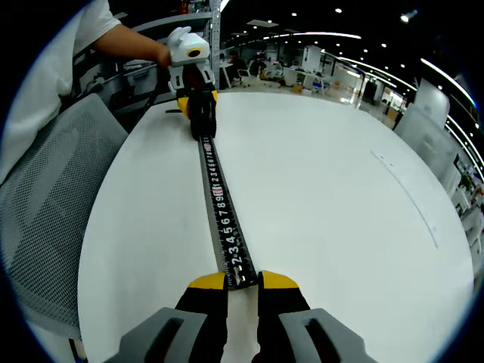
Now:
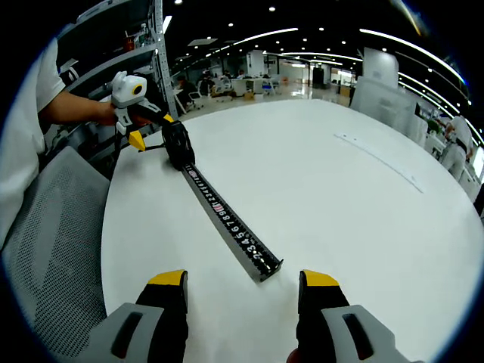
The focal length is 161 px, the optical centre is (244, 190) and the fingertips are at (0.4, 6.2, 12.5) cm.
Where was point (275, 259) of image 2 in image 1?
[253, 273]
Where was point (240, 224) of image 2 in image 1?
[233, 218]
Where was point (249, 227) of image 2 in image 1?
[240, 224]
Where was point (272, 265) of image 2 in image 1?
[248, 279]
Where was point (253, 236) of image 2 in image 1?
[241, 236]
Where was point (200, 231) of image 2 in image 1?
[189, 211]
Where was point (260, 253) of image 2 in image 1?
[240, 259]
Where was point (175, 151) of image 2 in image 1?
[196, 118]
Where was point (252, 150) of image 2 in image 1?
[279, 141]
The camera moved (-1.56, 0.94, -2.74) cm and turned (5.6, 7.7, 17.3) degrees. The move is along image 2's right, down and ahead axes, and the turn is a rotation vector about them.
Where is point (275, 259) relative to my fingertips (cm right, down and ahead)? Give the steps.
Same point in image 1: (253, 273)
Lens distortion: small
Corrected for the turn = (253, 273) rotated by (-5.6, -7.7, -17.3) degrees = (259, 289)
Disparity in y = 289 - 259 = 30 px
Pixels from centre = 289 - 190 = 99 px
Depth = (focal length * move down - pixels from centre * move ahead) / disparity = (161 * 0.94 - 99 * (-2.74)) / 30 = (151.34 - (-271.26)) / 30 = 422.6 / 30 = 14.1 cm
Right of the camera ≈ 3.0 cm
Down from the camera ≈ 6.5 cm
From the fingertips = (right, down, depth) - fingertips = (3.0, 6.5, 14.1) - (0.4, 6.2, 12.5) = (2.6, 0.3, 1.6) cm
Would the fingertips close on that exact spot? no
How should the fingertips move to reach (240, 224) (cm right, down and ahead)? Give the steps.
Same point in image 1: (233, 218)
Lens distortion: small
Corrected for the turn = (233, 218) rotated by (-5.6, -7.7, -17.3) degrees = (222, 240)
Disparity in x = 222 - 240 = -18 px
Pixels from centre = 222 - 244 = -22 px
Depth = (focal length * move right - pixels from centre * move ahead) / disparity = (161 * (-1.56) - (-22) * (-2.74)) / (-18) = (-251.16 - 60.28) / (-18) = -311.44 / (-18) = 17.3 cm
Right of the camera = (x - centre x) * depth / focal length = (240 - 244) * 17.3 / 161 = -0.4 cm
Down from the camera = (y - centre y) * depth / focal length = (224 - 190) * 17.3 / 161 = 3.7 cm
From the fingertips = (right, down, depth) - fingertips = (-0.4, 3.7, 17.3) - (0.4, 6.2, 12.5) = (-0.8, -2.5, 4.8) cm
Would the fingertips close on that exact spot? no
